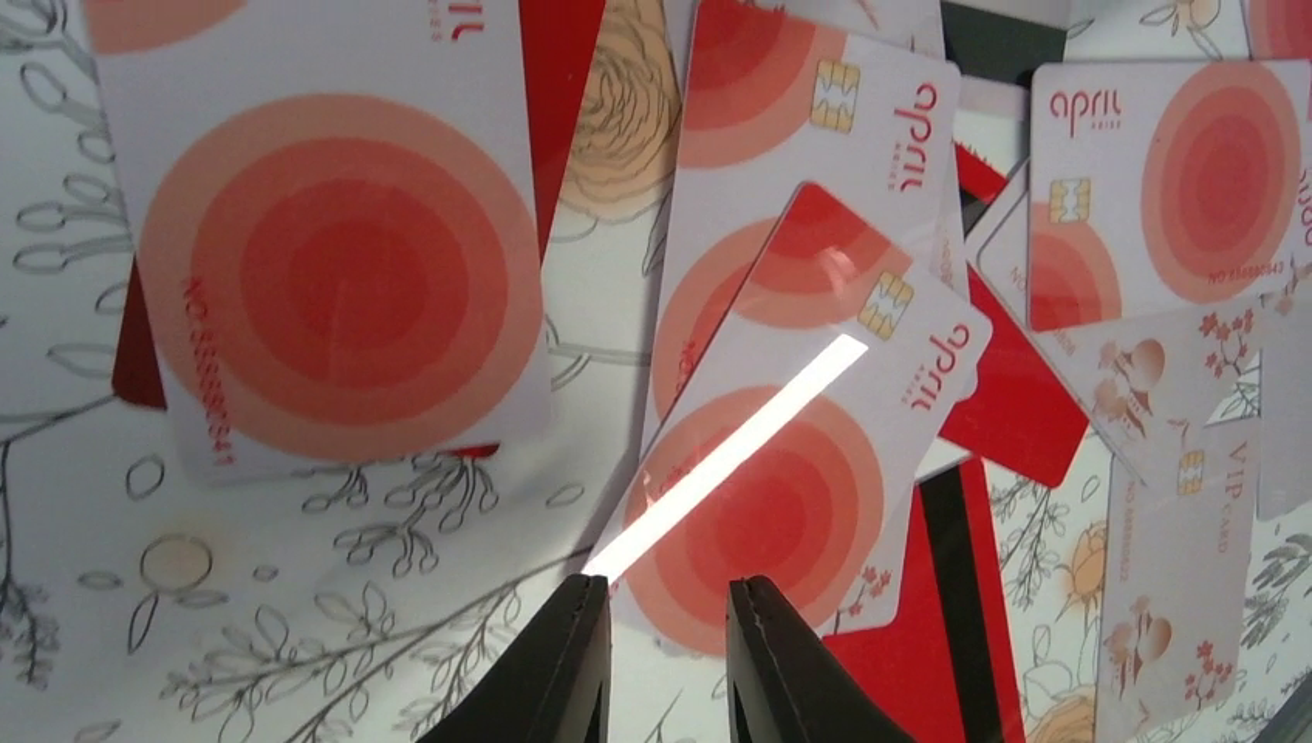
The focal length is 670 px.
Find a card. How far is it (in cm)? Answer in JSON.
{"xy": [1168, 138], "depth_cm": 14.6}
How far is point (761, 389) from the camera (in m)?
0.123
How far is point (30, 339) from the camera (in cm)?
8.8
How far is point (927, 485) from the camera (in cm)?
14.2
